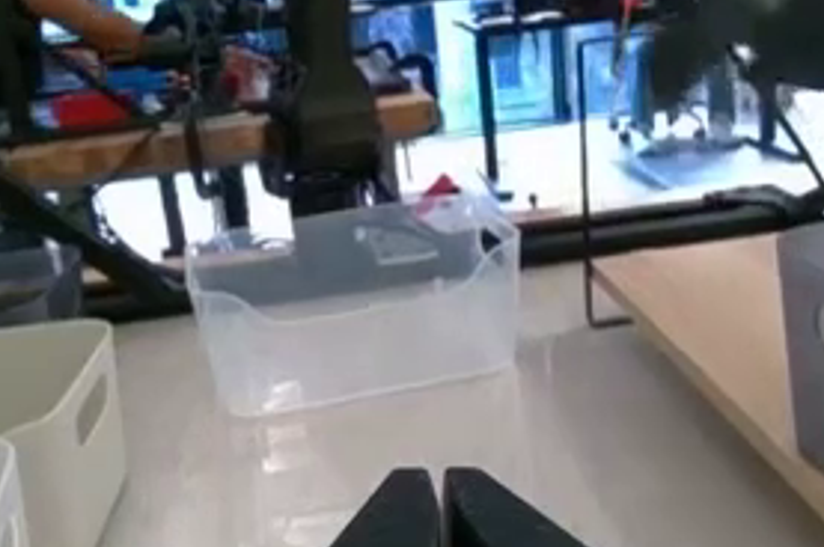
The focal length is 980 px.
> How much does the translucent white basket at pixel (400, 331) measure along its longest side? Tell me briefly.
Roughly 19 cm.
> How far is the translucent white basket at pixel (400, 331) from me, looking through this camera? Answer in a sentence.
The translucent white basket at pixel (400, 331) sits about 58 cm away.
